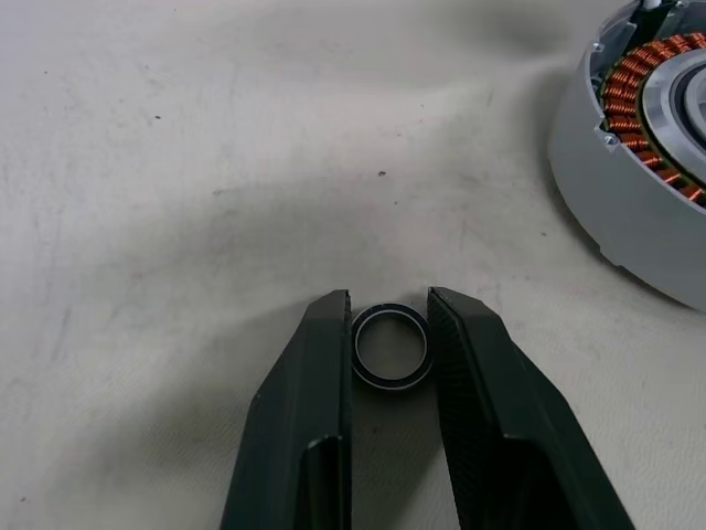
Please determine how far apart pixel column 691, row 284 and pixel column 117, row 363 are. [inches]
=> 5 in
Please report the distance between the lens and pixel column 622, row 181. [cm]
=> 9 cm
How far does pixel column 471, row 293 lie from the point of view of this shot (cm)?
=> 11 cm
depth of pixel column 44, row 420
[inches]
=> 4 in
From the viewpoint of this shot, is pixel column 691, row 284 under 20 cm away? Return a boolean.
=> True
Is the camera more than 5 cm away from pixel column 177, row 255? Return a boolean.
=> True
